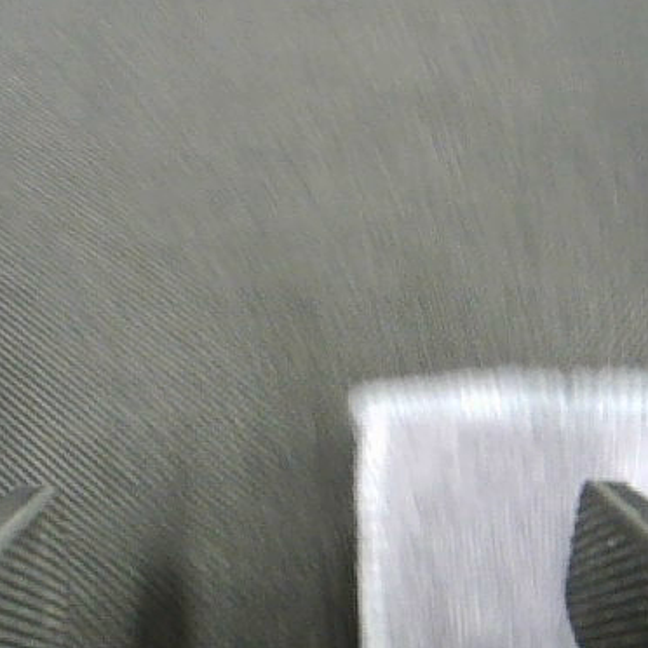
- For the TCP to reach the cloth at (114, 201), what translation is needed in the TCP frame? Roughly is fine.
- 6 cm to the left, 1 cm up, 16 cm forward
